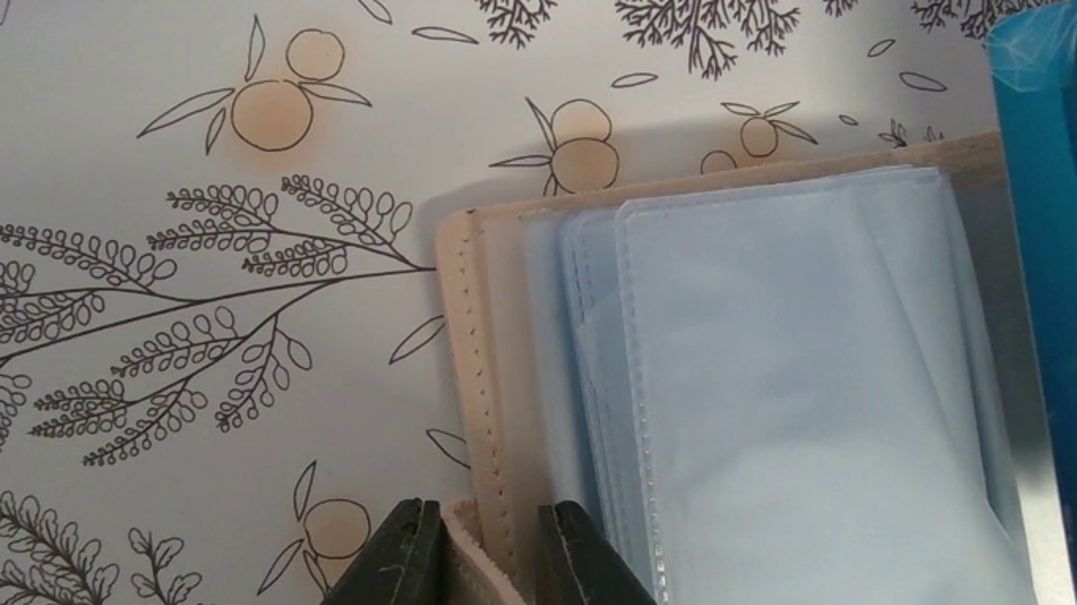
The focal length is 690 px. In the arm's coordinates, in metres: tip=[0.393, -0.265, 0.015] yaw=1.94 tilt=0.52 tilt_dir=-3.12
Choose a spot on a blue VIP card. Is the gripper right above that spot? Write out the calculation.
Blue VIP card: pixel (1068, 48)
Going straight down, the gripper lands at: (491, 539)
Error right in the image: about 0.073 m
Error up in the image: about 0.064 m
Image right, in the arm's axes = (cos(yaw), sin(yaw)) = (cos(1.94), sin(1.94)) = (-0.361, 0.933)
Image up, in the arm's axes = (-sin(yaw), cos(yaw)) = (-0.933, -0.361)
Move = error right * image right + error up * image up = 0.073 * (-0.361, 0.933) + 0.064 * (-0.933, -0.361) = (-0.086, 0.045) m
New position = tip + move = (0.393, -0.265) + (-0.086, 0.045) = (0.307, -0.220) m
Distance to move = sqrt((-0.086)^2 + 0.045^2) = 0.097 m
Lined up (within 0.02 m)? 0.097 >= 0.02, so no
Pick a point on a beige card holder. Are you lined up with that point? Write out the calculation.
Beige card holder: pixel (482, 234)
Going straight down, the gripper lands at: (491, 539)
Error right in the image: about 0.000 m
Error up in the image: about 0.043 m
Image right, in the arm's axes = (cos(yaw), sin(yaw)) = (cos(1.94), sin(1.94)) = (-0.361, 0.933)
Image up, in the arm's axes = (-sin(yaw), cos(yaw)) = (-0.933, -0.361)
Move = error right * image right + error up * image up = 0.000 * (-0.361, 0.933) + 0.043 * (-0.933, -0.361) = (-0.040, -0.016) m
New position = tip + move = (0.393, -0.265) + (-0.040, -0.016) = (0.353, -0.281) m
Distance to move = sqrt((-0.040)^2 + (-0.016)^2) = 0.043 m
Lined up (within 0.02 m)? 0.043 >= 0.02, so no
